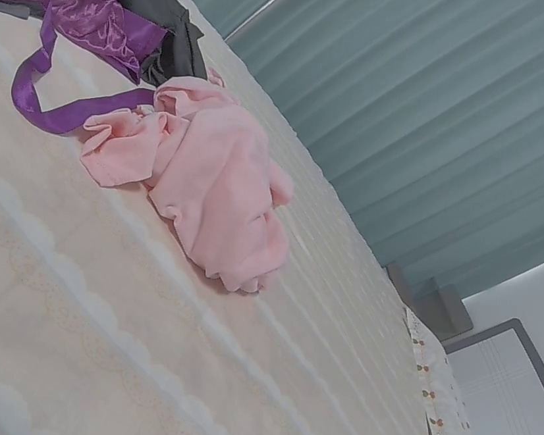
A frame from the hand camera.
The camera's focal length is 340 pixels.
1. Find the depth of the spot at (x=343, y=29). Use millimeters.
about 1355mm
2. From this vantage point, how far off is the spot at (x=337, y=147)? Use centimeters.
about 154.4cm
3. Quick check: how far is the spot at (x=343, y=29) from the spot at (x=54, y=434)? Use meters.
about 1.561m
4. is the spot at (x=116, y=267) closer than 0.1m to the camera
no
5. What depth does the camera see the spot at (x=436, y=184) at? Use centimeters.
about 155.7cm
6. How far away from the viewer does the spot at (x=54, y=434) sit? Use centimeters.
about 10.4cm
